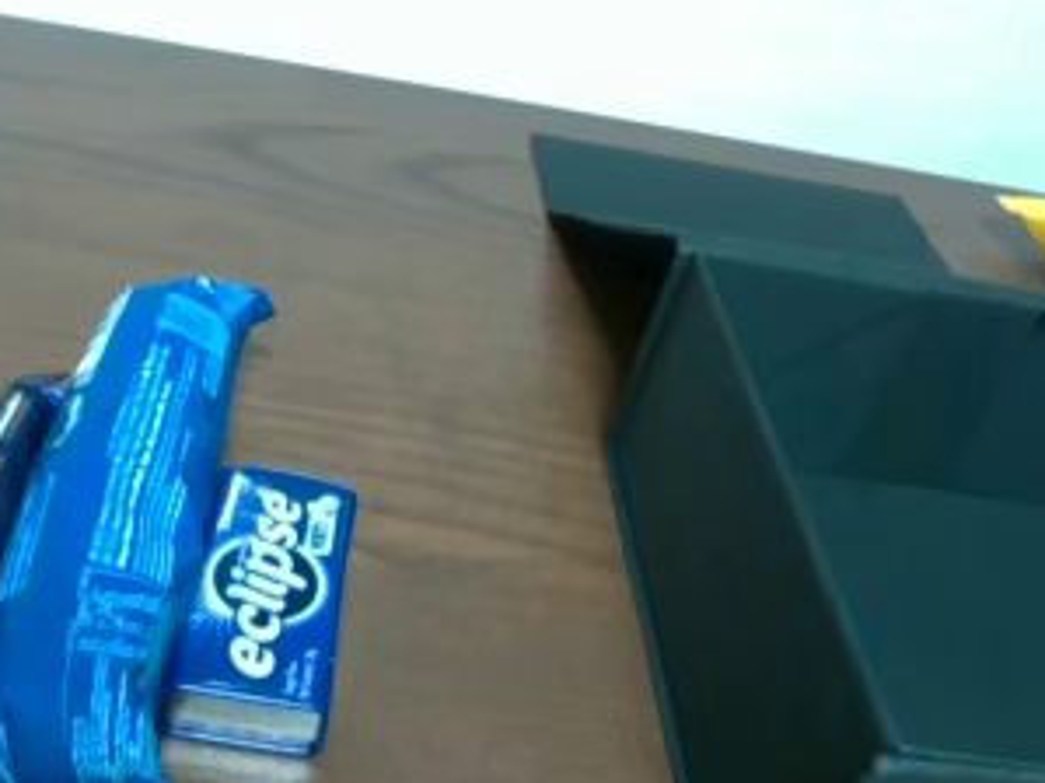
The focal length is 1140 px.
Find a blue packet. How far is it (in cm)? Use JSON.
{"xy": [256, 655], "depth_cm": 27.1}
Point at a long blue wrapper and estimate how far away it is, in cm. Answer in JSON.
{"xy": [47, 742], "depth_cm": 23.3}
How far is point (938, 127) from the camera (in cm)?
62.9
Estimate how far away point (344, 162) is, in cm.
51.7
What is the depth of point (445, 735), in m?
0.293
